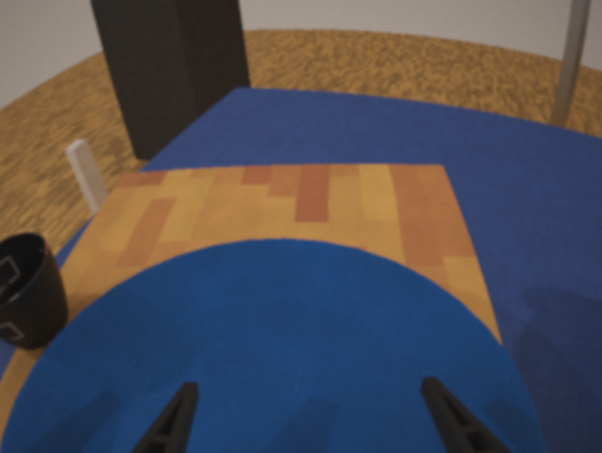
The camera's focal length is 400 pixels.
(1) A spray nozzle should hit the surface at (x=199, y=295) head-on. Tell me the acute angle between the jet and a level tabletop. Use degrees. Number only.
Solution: 64
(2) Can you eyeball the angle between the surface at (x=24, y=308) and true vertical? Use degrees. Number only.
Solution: 5
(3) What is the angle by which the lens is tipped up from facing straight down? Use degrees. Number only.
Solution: 50
